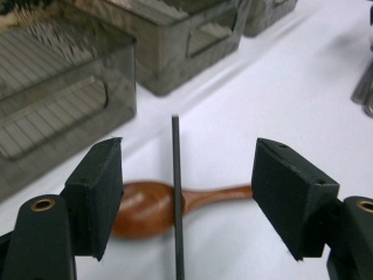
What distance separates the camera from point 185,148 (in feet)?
0.744

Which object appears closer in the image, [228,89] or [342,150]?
[342,150]

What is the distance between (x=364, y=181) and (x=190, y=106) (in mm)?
166

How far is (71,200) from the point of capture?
0.068 m

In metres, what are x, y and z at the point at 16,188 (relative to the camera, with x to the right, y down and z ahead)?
(-0.124, 0.035, 0.175)

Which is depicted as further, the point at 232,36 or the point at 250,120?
the point at 232,36

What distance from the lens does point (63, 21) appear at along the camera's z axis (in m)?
0.244

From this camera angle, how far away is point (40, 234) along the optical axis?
2.14 inches

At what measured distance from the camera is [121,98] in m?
0.211

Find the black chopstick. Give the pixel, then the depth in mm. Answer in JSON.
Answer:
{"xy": [175, 193], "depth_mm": 180}

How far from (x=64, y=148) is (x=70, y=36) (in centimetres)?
12.9

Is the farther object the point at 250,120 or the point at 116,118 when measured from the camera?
the point at 250,120

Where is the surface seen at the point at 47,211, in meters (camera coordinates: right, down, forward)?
(-0.036, 0.018, 0.062)

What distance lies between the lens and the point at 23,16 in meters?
0.316

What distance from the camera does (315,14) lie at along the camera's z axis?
43.1cm

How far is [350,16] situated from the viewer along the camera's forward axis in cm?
43.7

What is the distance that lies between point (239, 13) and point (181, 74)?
3.84 inches

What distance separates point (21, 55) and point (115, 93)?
176mm
